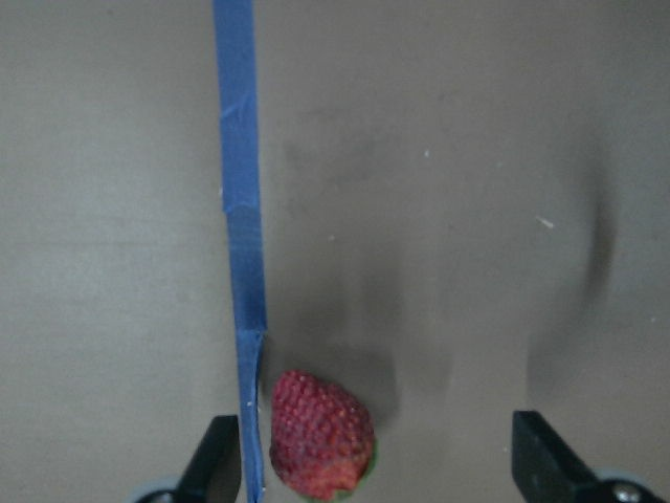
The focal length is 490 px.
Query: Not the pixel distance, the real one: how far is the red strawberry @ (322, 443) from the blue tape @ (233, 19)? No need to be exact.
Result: 118 mm
